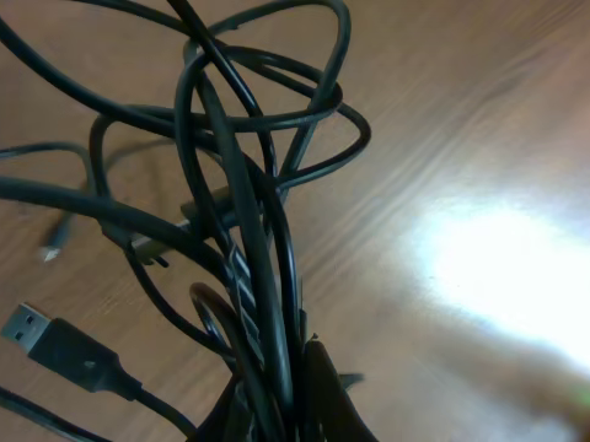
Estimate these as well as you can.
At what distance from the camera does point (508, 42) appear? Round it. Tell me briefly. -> In camera coordinates, point (508, 42) has a depth of 37 cm.
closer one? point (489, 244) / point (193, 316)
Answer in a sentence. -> Weighing point (489, 244) against point (193, 316) for camera distance, the nearer is point (193, 316).
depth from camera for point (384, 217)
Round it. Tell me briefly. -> The z-distance from the camera to point (384, 217) is 33 cm.
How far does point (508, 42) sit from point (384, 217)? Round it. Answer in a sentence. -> The segment joining point (384, 217) and point (508, 42) has a length of 21 cm.
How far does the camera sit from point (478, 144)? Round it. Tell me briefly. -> Judging by eye, point (478, 144) is 36 cm from the camera.
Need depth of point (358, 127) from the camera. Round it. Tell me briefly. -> The z-distance from the camera to point (358, 127) is 32 cm.
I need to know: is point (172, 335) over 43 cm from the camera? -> No
